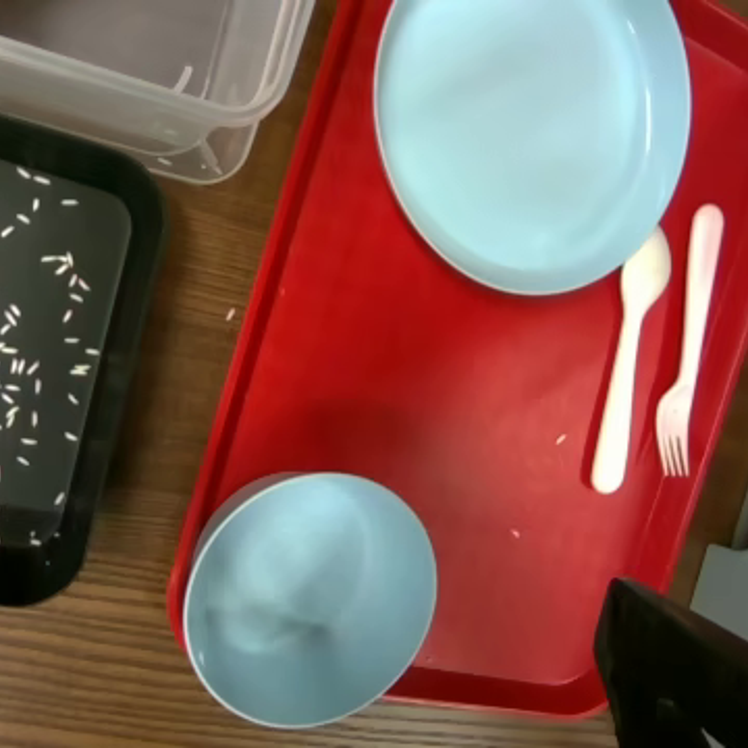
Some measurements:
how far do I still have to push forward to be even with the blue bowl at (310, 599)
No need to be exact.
Around 19 centimeters to go.
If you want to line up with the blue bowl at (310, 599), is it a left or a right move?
right
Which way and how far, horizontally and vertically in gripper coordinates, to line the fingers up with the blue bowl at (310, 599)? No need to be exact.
Go 2 centimeters to the right and 18 centimeters down.
